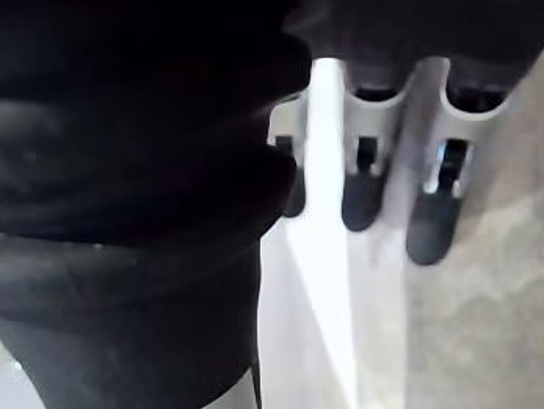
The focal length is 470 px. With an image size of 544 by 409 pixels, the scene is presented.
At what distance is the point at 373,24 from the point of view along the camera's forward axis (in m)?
0.071

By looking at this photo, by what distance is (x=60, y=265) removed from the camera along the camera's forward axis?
0.059m

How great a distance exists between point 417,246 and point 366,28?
0.071 m

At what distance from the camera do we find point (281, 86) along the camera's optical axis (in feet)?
0.204

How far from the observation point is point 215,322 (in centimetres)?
6.9

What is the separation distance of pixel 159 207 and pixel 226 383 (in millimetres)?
34

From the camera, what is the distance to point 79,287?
60 millimetres

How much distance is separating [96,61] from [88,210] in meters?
0.017

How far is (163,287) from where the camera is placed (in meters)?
0.062

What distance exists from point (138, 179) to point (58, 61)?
0.53 inches

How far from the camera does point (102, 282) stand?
0.060m

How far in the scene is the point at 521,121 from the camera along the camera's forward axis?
0.118 m

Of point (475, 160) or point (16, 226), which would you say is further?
point (475, 160)

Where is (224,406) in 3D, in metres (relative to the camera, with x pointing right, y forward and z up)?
(-0.008, 0.076, -0.033)

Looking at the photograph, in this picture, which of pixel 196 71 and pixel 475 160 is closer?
pixel 196 71

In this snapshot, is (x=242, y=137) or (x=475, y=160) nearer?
(x=242, y=137)

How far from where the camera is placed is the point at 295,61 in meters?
0.063

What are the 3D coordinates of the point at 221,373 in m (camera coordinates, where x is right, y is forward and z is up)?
(-0.008, 0.073, -0.027)

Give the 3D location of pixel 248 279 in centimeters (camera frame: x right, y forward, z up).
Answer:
(-0.4, 7.1, -1.1)

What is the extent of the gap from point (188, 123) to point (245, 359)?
0.042 m
